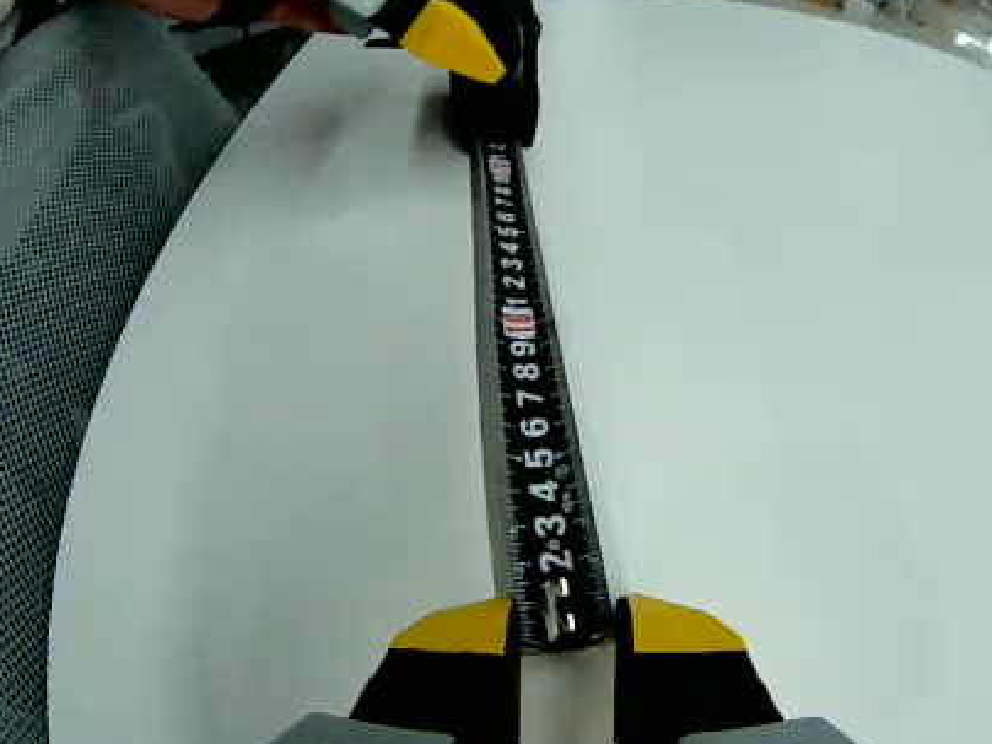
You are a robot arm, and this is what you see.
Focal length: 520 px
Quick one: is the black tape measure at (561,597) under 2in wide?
yes
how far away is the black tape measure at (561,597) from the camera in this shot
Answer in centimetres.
11.1cm
